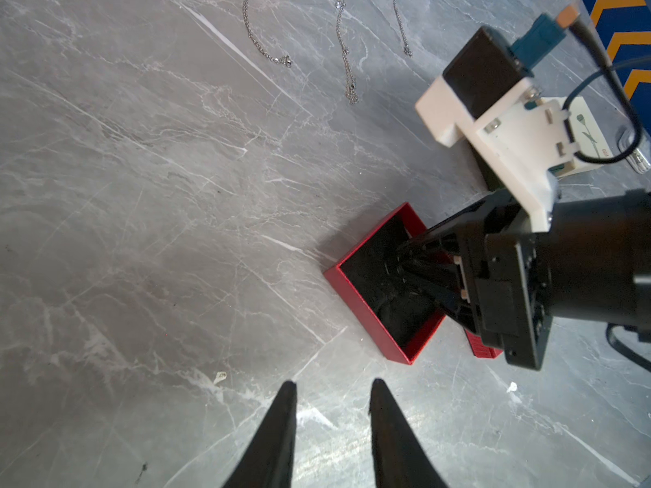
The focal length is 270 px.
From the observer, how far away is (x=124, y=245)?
178mm

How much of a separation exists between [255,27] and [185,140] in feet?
0.418

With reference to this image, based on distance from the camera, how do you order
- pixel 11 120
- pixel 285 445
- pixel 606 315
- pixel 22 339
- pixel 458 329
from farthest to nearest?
pixel 458 329 → pixel 11 120 → pixel 22 339 → pixel 606 315 → pixel 285 445

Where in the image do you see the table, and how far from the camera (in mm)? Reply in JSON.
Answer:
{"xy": [123, 210], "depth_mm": 182}

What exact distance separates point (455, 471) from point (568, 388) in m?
0.153

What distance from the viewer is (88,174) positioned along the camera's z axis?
181mm

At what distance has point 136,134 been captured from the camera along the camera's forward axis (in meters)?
0.195

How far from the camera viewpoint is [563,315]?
0.436 ft

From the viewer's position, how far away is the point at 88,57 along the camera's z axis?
7.77 inches

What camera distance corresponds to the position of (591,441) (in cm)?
25.7

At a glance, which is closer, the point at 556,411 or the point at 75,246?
the point at 75,246

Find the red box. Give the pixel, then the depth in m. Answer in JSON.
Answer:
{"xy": [365, 307], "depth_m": 0.196}

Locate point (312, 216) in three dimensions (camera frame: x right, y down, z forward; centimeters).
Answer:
(-1.0, -2.1, 22.2)

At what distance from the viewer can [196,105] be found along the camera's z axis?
0.214 m

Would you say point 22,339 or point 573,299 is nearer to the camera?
point 573,299

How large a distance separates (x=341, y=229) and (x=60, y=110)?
205 mm

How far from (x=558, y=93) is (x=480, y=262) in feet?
1.393

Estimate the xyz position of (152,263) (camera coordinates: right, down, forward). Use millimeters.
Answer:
(-111, 11, 180)

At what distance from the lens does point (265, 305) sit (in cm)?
19.5
